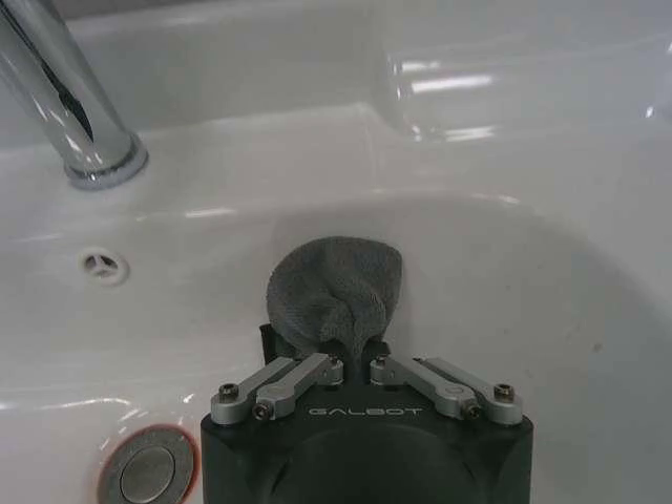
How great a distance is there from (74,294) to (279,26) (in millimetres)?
214

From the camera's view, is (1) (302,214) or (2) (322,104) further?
(2) (322,104)

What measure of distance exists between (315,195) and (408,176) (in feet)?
0.182

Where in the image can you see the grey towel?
(334, 293)

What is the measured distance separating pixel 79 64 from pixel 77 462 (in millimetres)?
251

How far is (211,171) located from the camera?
26.0 cm

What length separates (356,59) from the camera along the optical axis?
0.270m

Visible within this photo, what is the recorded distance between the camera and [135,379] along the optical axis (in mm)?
290

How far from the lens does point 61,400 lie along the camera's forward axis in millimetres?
287

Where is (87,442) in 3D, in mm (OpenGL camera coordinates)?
(-167, -129, -279)

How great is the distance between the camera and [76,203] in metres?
0.247

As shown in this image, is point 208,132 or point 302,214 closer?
point 302,214

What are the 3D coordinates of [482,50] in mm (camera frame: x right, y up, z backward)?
(99, 133, -264)

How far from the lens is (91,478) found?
0.878 feet

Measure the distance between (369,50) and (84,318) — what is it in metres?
0.258

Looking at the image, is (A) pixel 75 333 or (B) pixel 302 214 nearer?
(B) pixel 302 214

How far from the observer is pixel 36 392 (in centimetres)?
28.6

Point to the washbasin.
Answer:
(504,264)

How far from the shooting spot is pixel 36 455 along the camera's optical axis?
0.901ft
